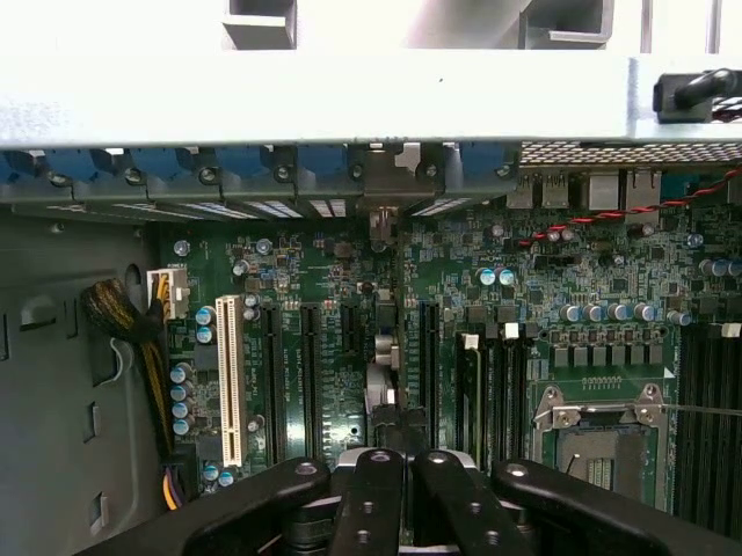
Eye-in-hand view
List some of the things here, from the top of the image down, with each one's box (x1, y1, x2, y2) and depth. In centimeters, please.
green motherboard: [159, 203, 742, 511], 24.0 cm
white power connector: [147, 268, 190, 320], 21.2 cm
white PCI slot: [216, 295, 247, 467], 21.7 cm
black expansion slot: [420, 301, 439, 447], 22.8 cm
black memory slot: [300, 302, 322, 460], 23.0 cm
black memory slot: [341, 303, 363, 354], 22.9 cm
black memory slot: [261, 305, 286, 464], 22.8 cm
blue capacitor: [195, 306, 216, 327], 22.5 cm
black expansion slot: [675, 324, 742, 540], 24.8 cm
blue capacitor: [196, 325, 214, 344], 22.5 cm
black memory slot: [712, 338, 734, 534], 24.8 cm
black memory slot: [490, 339, 509, 462], 24.1 cm
black memory slot: [508, 339, 529, 458], 23.6 cm
blue capacitor: [169, 363, 192, 385], 22.6 cm
blue capacitor: [173, 417, 194, 436], 22.7 cm
blue capacitor: [202, 464, 219, 482], 23.1 cm
blue capacitor: [218, 470, 234, 487], 23.2 cm

